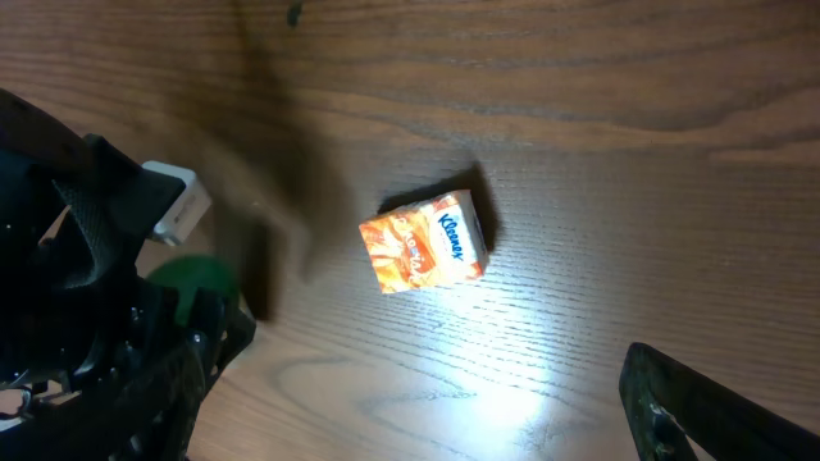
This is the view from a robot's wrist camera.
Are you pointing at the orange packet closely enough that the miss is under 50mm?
yes
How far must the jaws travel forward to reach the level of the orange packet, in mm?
156mm
